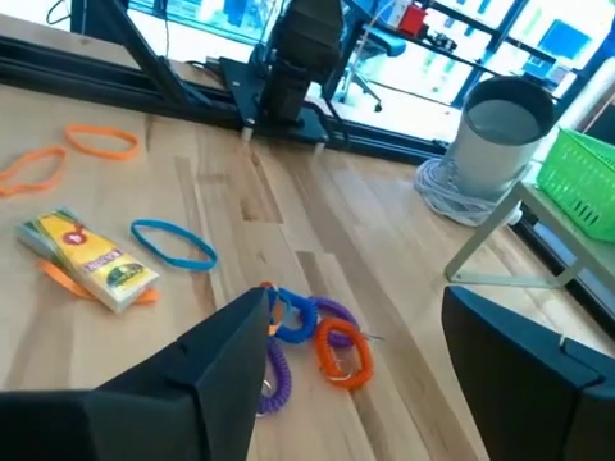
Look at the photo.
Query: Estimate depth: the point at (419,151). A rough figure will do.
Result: 70 centimeters
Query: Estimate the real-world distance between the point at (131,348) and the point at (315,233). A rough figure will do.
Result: 22 centimeters
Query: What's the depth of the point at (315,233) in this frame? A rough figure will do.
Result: 45 centimeters
